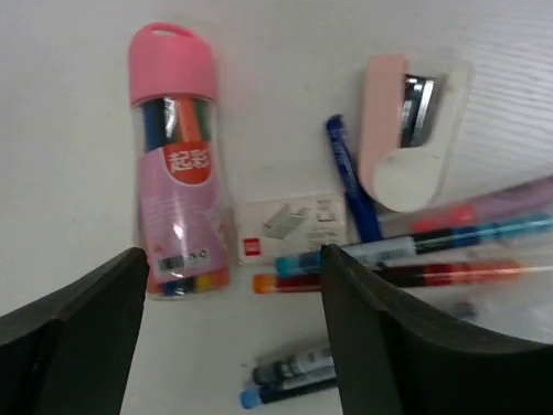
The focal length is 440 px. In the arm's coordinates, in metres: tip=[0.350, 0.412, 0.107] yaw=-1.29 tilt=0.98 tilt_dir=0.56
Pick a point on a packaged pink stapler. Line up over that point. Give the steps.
Packaged pink stapler: at (399, 129)
Spot straight below the gripper: (285, 246)
Gap right in the picture ≈ 0.052 m
Gap up in the picture ≈ 0.048 m
Picture right, in the arm's axes = (cos(yaw), sin(yaw)) = (cos(-1.29), sin(-1.29)) = (0.277, -0.961)
Picture up, in the arm's axes = (-sin(yaw), cos(yaw)) = (0.961, 0.277)
Move = gap right × picture right + gap up × picture up = 0.052 × (0.277, -0.961) + 0.048 × (0.961, 0.277) = (0.061, -0.037) m
New position = tip + move = (0.350, 0.412) + (0.061, -0.037) = (0.411, 0.375) m
Distance to move = √(0.061² + (-0.037)²) = 0.071 m
Already lined up (within 0.02 m)? 0.071 ≥ 0.02, so no
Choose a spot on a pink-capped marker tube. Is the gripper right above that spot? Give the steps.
Pink-capped marker tube: at (177, 168)
Spot straight below the gripper: (285, 246)
Gap right in the picture ≈ -0.041 m
Gap up in the picture ≈ 0.036 m
Picture right, in the arm's axes = (cos(yaw), sin(yaw)) = (cos(-1.29), sin(-1.29)) = (0.277, -0.961)
Picture up, in the arm's axes = (-sin(yaw), cos(yaw)) = (0.961, 0.277)
Move = gap right × picture right + gap up × picture up = -0.041 × (0.277, -0.961) + 0.036 × (0.961, 0.277) = (0.023, 0.049) m
New position = tip + move = (0.350, 0.412) + (0.023, 0.049) = (0.373, 0.461) m
Distance to move = √(0.023² + 0.049²) = 0.054 m
Lined up (within 0.02 m)? 0.054 ≥ 0.02, so no
